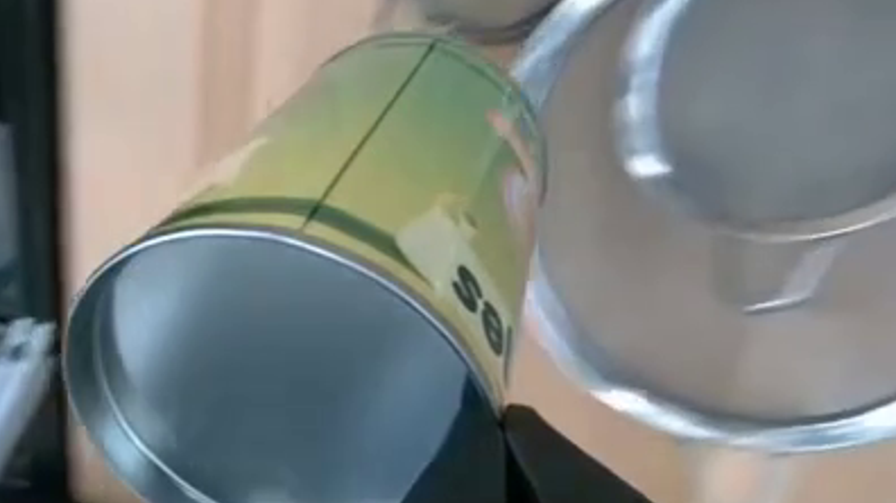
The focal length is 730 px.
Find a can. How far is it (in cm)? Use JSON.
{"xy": [290, 329], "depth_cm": 12.4}
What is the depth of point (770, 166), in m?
0.229
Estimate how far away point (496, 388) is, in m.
0.096
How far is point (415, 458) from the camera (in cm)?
12.6
